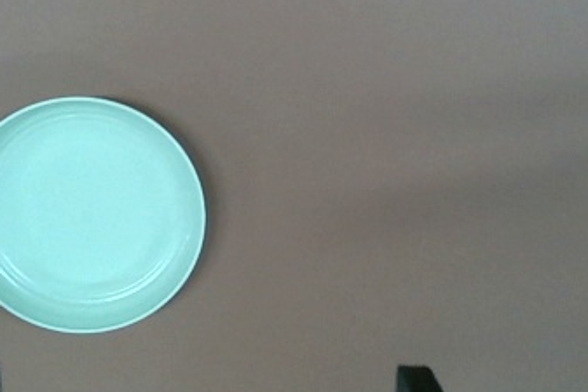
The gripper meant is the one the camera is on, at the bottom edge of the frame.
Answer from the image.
Counting only the direction the gripper points, the round pale mint-green plate @ x=79, y=209 is ahead of the jaw tips by 39.6 cm.
To bring the tool in line with the round pale mint-green plate @ x=79, y=209, nudge it left.
